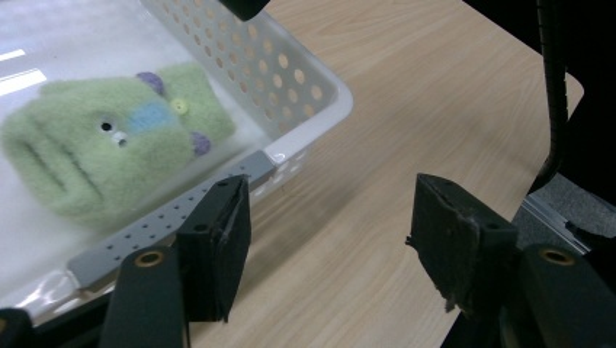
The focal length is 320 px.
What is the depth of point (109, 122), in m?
0.160
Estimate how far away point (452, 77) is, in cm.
35.4
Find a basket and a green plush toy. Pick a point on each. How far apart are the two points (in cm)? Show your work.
Basket: at (272, 81), depth ≈ 20.9 cm
Green plush toy: at (109, 134), depth ≈ 16.0 cm
Offset in the image plane ≈ 8.8 cm
Depth offset = 20.9 - 16.0 = 4.9 cm
Total distance = sqrt(offset in the image plane^2 + depth offset^2) = sqrt(8.8^2 + 4.9^2) = 10.1 cm
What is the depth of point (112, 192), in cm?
15.0
